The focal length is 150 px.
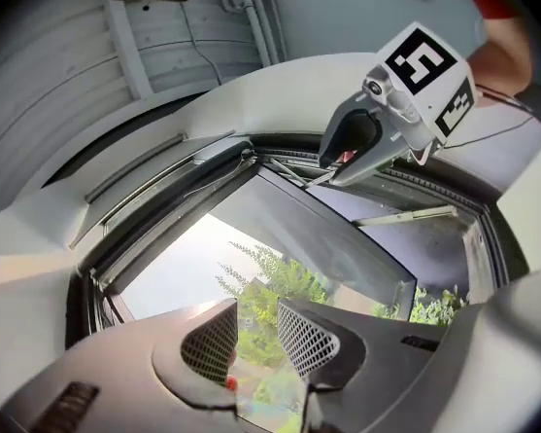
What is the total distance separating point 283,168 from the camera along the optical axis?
1.744 ft

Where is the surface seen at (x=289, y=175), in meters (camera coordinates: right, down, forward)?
(0.073, -0.153, 0.541)

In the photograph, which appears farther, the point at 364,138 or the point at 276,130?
the point at 276,130

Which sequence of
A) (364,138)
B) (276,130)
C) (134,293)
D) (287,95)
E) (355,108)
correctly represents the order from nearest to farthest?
(355,108) < (364,138) < (134,293) < (287,95) < (276,130)

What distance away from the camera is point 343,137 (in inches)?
7.08

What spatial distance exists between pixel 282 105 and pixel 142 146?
88.1cm

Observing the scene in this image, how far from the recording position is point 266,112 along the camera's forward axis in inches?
18.51

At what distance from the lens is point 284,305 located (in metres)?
0.10

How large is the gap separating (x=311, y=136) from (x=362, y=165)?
0.34m

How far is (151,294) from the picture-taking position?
0.30 meters

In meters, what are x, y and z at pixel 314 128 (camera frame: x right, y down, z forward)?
(0.138, -0.276, 0.420)

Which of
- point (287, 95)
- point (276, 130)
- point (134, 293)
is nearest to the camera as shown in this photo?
point (134, 293)

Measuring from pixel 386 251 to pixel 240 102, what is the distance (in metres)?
0.78

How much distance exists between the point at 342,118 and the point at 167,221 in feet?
1.46

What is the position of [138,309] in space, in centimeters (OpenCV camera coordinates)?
(-36.9, 25.7, 27.4)

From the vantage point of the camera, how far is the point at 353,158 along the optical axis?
0.16 metres

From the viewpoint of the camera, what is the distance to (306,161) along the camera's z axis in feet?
1.43

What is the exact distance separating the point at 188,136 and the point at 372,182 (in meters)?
1.07

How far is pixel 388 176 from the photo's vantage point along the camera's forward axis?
12.21 inches

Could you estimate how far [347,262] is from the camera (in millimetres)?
455

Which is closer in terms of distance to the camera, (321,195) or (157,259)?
(157,259)

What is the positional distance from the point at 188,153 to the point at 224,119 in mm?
255

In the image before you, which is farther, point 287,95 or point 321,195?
point 321,195
